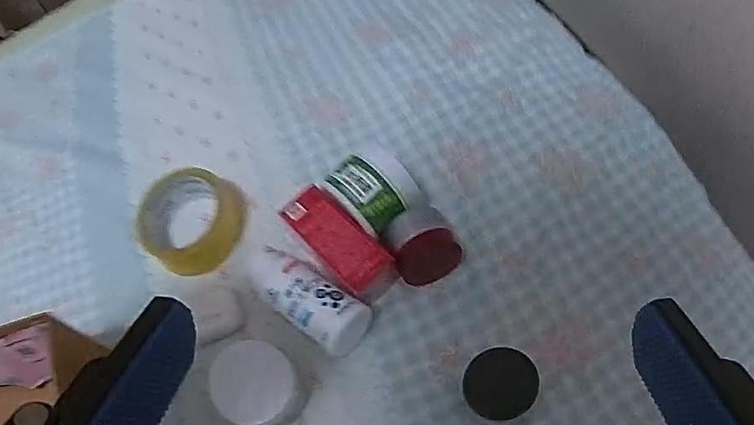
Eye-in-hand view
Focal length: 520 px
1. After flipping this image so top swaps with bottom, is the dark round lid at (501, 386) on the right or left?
right
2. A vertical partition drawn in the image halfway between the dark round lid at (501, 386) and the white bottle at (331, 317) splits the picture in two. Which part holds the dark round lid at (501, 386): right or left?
right
